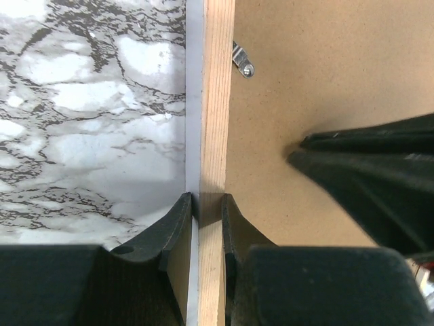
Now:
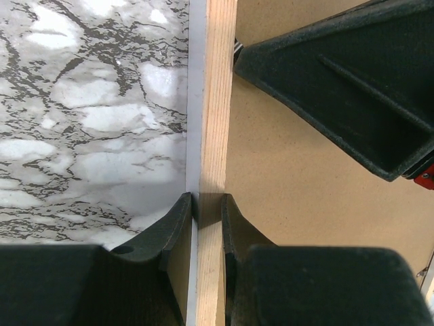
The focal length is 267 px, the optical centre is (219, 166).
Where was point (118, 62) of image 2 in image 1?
[92, 35]
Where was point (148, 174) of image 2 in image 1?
[130, 158]
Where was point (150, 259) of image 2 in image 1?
on the gripper
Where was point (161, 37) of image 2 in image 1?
[139, 8]
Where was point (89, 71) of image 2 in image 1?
[59, 44]
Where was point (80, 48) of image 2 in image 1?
[47, 17]
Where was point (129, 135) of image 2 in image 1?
[107, 115]
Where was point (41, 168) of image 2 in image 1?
[10, 151]
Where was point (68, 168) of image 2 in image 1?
[41, 151]
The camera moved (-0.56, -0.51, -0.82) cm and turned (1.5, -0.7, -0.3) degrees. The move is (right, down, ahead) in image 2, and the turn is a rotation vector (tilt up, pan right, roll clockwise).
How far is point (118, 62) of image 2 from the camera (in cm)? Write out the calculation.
In image 1: (92, 35)
Lens distortion: small
Corrected for the turn = (92, 35) rotated by (-1.5, 0.7, 0.3) degrees = (98, 44)
Disparity in x = 98 - 118 = -20 px
Pixels from centre = 98 - 219 = -121 px
Depth = (focal length × move right - pixels from centre × move ahead) / disparity = (267 × (-0.56) - (-121) × (-0.82)) / (-20) = (-149.52 - 99.22) / (-20) = -248.74 / (-20) = 12.4 cm
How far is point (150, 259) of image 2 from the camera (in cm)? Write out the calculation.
In image 1: it moves with the camera, so can't triangulate
Estimated depth ≈ 5.8 cm
